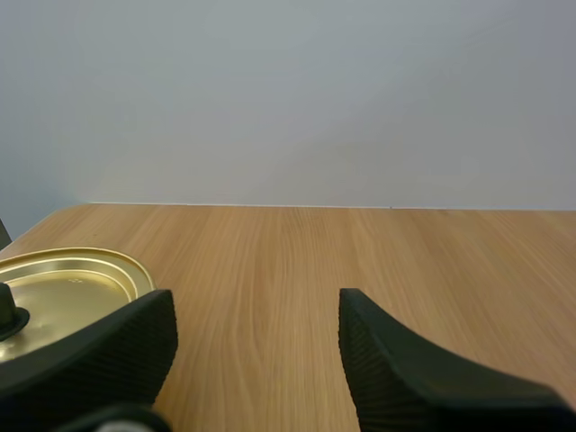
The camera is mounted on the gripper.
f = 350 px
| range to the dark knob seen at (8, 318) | 203 millimeters |
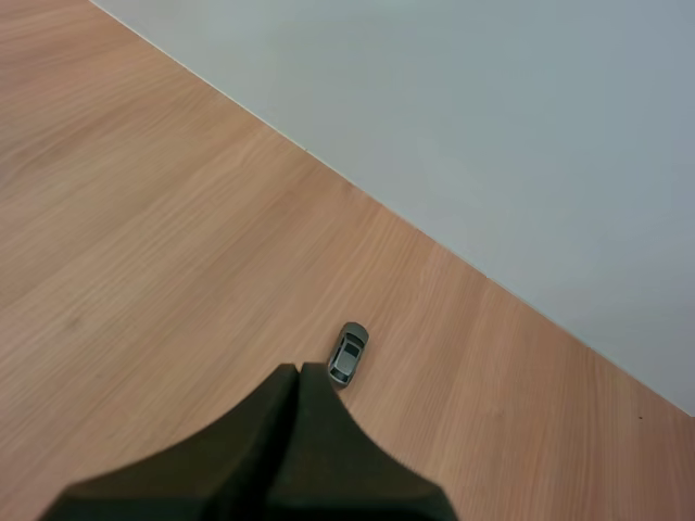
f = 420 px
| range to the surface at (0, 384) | 289 millimeters |
